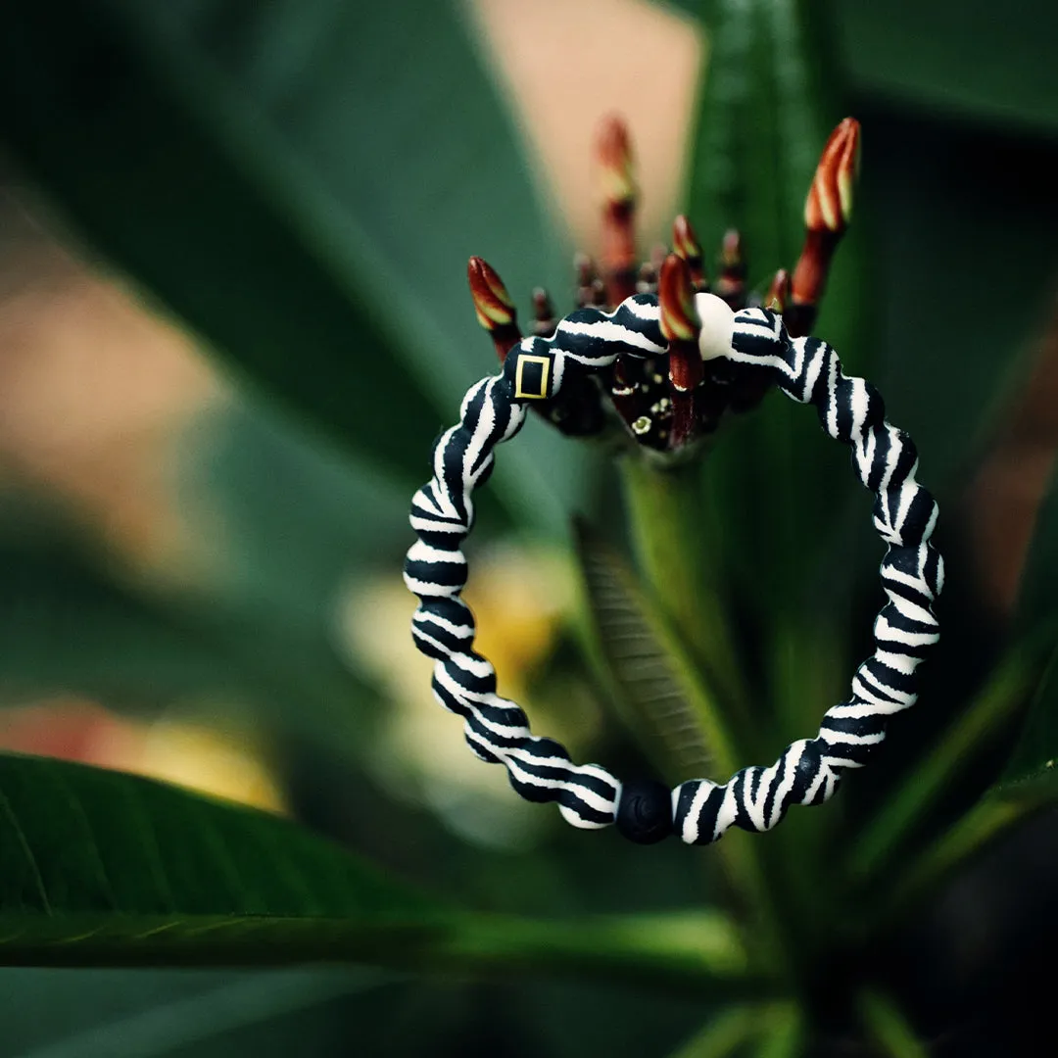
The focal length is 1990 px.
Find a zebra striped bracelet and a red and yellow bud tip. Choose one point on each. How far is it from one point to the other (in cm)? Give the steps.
Zebra striped bracelet: at (510, 721), depth: about 24.6 cm
Red and yellow bud tip: at (835, 181), depth: about 25.0 cm
Offset across the image: about 7.9 cm
Depth offset = 25.0 - 24.6 = 0.4 cm
Distance = sqrt(offset across the image^2 + depth offset^2) = sqrt(7.9^2 + 0.4^2) = 7.9 cm
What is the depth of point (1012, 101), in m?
0.309
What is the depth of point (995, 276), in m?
0.371
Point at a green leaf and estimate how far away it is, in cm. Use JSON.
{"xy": [649, 669], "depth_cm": 28.3}
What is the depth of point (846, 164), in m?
0.249
